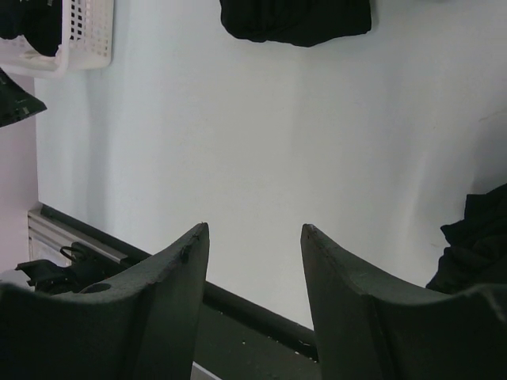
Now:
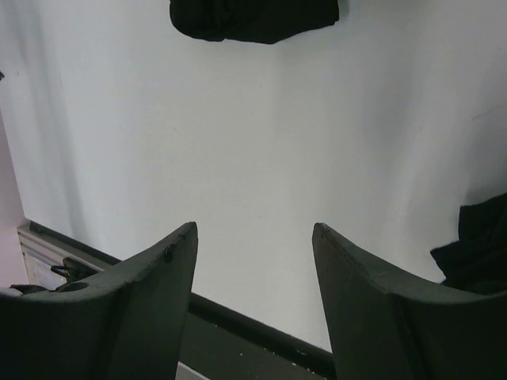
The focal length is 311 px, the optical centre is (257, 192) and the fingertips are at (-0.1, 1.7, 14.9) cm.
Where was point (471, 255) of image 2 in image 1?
[477, 225]
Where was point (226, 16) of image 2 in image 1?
[271, 20]
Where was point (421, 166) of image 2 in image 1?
[432, 160]
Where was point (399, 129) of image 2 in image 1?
[414, 128]
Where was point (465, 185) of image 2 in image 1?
[471, 177]
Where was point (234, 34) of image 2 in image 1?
[276, 36]
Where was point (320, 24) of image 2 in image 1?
[354, 31]
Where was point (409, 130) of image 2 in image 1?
[423, 129]
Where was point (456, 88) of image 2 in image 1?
[467, 94]
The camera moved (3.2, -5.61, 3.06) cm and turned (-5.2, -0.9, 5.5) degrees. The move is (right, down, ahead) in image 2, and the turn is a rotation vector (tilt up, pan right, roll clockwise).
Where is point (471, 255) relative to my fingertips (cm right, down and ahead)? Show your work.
Match in image 1: (477, 225)
Lens distortion: small
With the camera's turn undone = (477, 225) rotated by (5.2, 0.9, -5.5) degrees = (485, 175)
Parallax in y = 175 − 255 = -80 px
Pixels from centre = 175 − 192 = -17 px
Depth = (focal length × move down − pixels from centre × move ahead) / parallax = (311 × (-5.61) − (-17) × 3.06) / (-80) = (-1744.71 − (-52.02)) / (-80) = -1692.69 / (-80) = 21.2 cm
Right of the camera ≈ 14.9 cm
Down from the camera ≈ 4.4 cm
Offset = (right, down, depth) − fingertips = (14.9, 4.4, 21.2) − (-0.1, 1.7, 14.9) = (15.0, 2.7, 6.3) cm
Is that point where the fingertips would close? no
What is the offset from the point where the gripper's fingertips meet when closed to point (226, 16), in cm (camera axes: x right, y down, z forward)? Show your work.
Match in image 1: (271, 20)
Lens distortion: small
With the camera's turn undone = (271, 20) rotated by (5.2, 0.9, -5.5) degrees = (258, -20)
Parallax in y = -20 − 16 = -36 px
Pixels from centre = -20 − 192 = -212 px
Depth = (focal length × move down − pixels from centre × move ahead) / parallax = (311 × (-5.61) − (-212) × 3.06) / (-36) = (-1744.71 − (-648.72)) / (-36) = -1095.99 / (-36) = 30.4 cm
Right of the camera ≈ -3.1 cm
Down from the camera ≈ -17.4 cm
Offset = (right, down, depth) − fingertips = (-3.1, -17.4, 30.4) − (-0.1, 1.7, 14.9) = (-3.0, -19.1, 15.5) cm
Is that point where the fingertips would close? no
